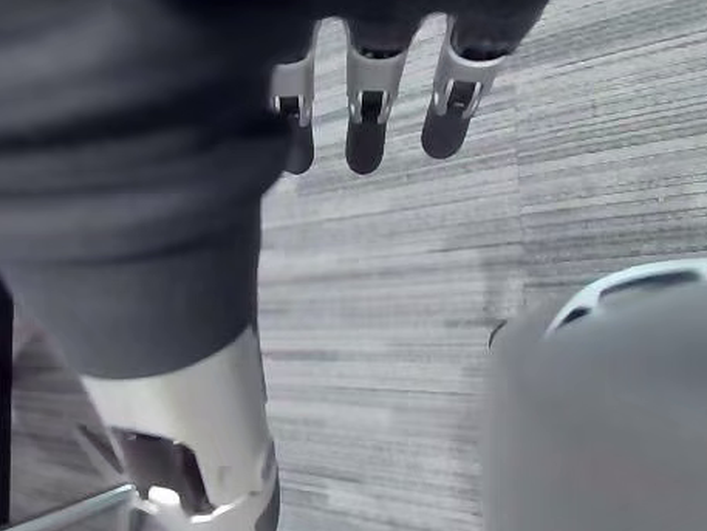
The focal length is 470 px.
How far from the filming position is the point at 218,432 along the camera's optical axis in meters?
0.07

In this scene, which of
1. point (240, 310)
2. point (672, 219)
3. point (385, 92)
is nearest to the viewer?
point (240, 310)

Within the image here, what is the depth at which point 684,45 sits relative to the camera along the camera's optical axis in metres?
0.52

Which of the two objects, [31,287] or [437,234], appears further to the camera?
[437,234]

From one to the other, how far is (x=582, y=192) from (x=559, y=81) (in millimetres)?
131

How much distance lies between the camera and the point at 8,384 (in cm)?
94.0

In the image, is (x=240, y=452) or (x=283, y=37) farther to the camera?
(x=240, y=452)

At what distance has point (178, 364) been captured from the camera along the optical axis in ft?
0.21

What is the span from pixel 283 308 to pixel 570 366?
0.47 metres

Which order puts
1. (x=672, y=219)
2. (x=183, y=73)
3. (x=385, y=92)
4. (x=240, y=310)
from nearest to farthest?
(x=183, y=73)
(x=240, y=310)
(x=385, y=92)
(x=672, y=219)

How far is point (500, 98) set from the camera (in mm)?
584

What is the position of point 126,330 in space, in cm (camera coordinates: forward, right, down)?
(6.0, -3.1, 0.9)

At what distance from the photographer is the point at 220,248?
0.204ft

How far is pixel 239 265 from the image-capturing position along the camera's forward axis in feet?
0.22

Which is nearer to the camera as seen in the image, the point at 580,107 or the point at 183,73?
the point at 183,73

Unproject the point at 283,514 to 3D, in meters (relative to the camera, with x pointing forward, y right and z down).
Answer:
(0.619, -0.095, 0.342)

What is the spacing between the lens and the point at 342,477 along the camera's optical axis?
593 millimetres

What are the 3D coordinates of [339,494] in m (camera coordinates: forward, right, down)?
(0.592, -0.018, 0.296)

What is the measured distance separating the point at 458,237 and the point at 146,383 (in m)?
0.54

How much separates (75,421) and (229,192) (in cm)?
94.8

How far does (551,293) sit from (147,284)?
0.53 m

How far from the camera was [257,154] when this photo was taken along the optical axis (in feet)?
0.20

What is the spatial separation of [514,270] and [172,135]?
53.5 cm
